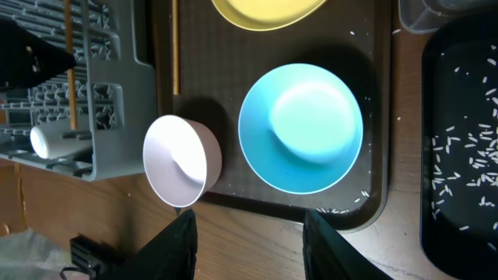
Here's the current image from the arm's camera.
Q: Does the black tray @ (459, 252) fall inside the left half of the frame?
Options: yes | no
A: no
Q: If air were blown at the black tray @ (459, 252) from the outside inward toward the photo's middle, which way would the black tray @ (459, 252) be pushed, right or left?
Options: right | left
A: left
